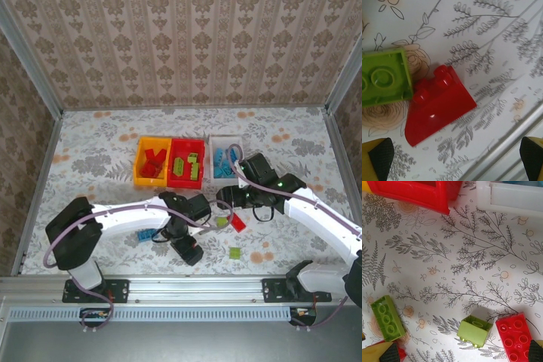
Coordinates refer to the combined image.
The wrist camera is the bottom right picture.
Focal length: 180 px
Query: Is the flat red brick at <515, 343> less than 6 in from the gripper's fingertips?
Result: Yes
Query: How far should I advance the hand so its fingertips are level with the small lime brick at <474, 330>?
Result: I'd say 8 cm.
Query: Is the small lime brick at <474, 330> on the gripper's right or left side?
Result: Right!
